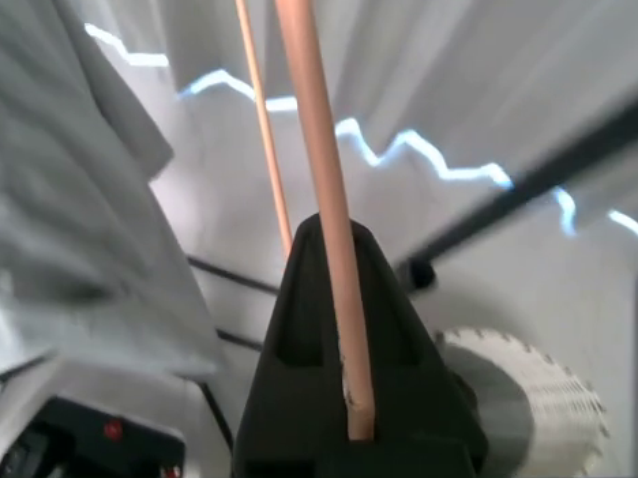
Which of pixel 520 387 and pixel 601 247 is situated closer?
pixel 520 387

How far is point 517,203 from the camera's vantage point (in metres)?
0.282

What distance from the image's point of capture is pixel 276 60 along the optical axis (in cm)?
113.0

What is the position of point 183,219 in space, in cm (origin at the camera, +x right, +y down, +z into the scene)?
(-36.0, -5.1, 115.5)

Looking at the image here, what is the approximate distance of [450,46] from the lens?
3.012 ft

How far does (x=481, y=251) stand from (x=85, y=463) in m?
1.082

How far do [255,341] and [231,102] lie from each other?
0.685 meters

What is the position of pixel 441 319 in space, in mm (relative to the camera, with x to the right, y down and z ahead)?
(324, 214, 1192)

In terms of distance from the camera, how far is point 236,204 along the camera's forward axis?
46.96 inches

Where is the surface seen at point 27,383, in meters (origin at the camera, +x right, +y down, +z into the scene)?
(-0.553, 0.275, 0.800)

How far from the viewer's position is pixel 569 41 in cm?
83.3

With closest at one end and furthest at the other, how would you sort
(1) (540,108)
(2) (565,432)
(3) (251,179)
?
(2) (565,432) < (1) (540,108) < (3) (251,179)

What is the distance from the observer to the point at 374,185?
50.53 inches

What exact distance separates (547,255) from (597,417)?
25.98 inches

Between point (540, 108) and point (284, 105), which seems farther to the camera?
point (284, 105)

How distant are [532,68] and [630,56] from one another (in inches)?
6.39

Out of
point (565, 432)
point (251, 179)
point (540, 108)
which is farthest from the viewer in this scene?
point (251, 179)

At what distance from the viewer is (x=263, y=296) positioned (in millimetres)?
1129

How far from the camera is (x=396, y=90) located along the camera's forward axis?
3.504ft

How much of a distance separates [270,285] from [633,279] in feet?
3.470

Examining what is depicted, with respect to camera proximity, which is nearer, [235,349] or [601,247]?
[235,349]

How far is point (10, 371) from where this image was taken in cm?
97.6

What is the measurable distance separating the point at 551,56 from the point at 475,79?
0.160 metres
